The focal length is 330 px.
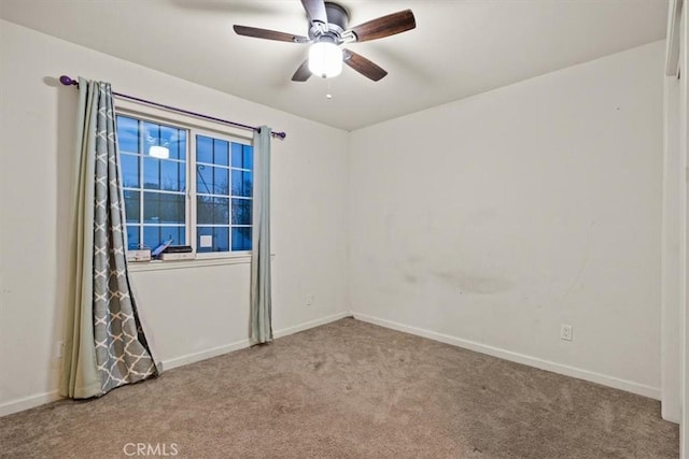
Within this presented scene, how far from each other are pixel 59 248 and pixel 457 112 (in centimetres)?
336

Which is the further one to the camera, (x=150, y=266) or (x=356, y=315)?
(x=356, y=315)

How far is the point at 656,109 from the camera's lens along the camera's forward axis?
2.21 m

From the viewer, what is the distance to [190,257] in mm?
2812

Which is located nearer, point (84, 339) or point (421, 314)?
point (84, 339)

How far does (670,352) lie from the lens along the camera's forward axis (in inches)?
78.4

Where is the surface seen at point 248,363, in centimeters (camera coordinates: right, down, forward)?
(-80, 112, 278)

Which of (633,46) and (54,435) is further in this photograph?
(633,46)

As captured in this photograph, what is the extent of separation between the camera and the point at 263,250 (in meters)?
3.20

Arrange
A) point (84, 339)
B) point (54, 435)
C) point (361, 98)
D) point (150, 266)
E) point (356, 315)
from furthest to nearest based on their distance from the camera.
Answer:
1. point (356, 315)
2. point (361, 98)
3. point (150, 266)
4. point (84, 339)
5. point (54, 435)

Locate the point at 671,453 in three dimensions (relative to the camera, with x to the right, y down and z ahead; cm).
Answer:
(166, 114, 169)

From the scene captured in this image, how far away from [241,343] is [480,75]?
3129 millimetres

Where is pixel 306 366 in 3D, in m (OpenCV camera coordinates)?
(-0.31, 1.12, 2.73)

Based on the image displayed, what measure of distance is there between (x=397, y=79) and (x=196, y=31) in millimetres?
1502

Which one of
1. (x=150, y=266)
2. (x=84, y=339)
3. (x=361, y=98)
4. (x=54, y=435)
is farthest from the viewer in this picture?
(x=361, y=98)

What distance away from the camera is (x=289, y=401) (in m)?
2.18

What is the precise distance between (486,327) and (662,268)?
1343 millimetres

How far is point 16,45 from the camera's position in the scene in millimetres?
2039

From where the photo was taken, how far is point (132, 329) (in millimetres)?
2381

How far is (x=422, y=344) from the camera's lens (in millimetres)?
3236

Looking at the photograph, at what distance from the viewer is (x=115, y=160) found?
2316 mm

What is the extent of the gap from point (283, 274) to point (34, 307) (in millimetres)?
1930

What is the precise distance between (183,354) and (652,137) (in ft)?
12.6
